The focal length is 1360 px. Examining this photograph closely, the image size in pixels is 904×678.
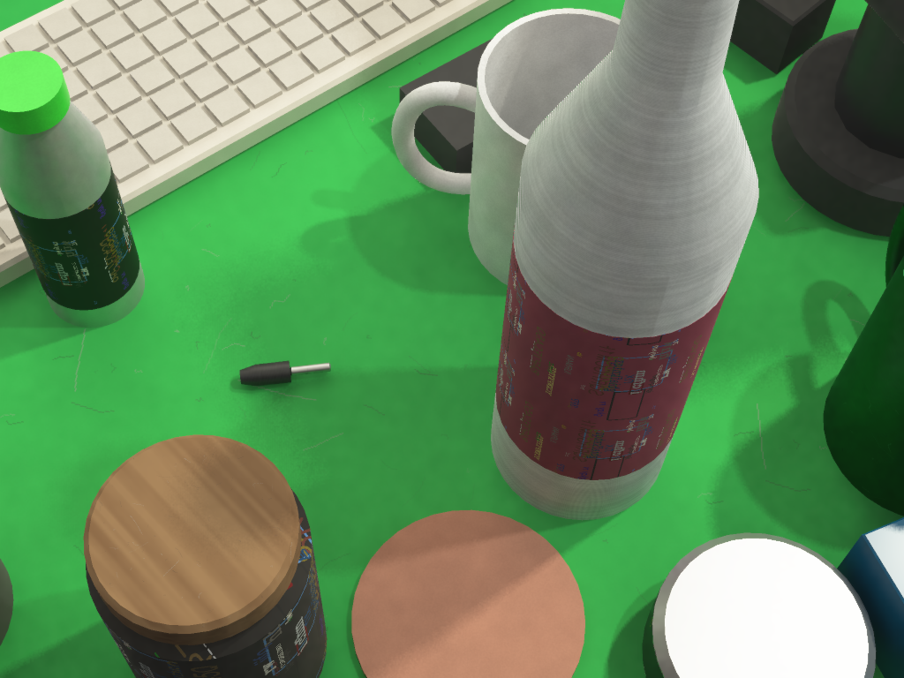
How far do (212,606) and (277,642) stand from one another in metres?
0.038

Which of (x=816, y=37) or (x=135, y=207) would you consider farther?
(x=816, y=37)

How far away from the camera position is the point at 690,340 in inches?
18.18

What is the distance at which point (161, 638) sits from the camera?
1.402 feet

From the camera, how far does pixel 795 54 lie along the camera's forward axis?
705 millimetres

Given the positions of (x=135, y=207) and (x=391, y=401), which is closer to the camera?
(x=391, y=401)

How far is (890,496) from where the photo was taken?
572 mm

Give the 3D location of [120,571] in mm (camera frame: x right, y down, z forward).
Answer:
(-104, 73, 428)

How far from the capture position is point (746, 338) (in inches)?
24.54

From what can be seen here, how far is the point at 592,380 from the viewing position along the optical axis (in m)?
0.473

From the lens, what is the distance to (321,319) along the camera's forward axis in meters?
0.622

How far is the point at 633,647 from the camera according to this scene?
547 millimetres

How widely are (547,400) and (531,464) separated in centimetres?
5.7

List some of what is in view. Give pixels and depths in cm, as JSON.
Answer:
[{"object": "jar", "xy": [205, 564], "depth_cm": 43.0}, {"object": "bottle", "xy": [64, 196], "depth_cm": 53.5}]

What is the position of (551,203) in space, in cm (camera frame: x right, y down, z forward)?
(3.0, -4.2, 41.8)

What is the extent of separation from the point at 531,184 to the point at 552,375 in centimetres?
8.4

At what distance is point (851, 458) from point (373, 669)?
219 mm

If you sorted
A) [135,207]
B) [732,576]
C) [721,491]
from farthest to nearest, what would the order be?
[135,207], [721,491], [732,576]
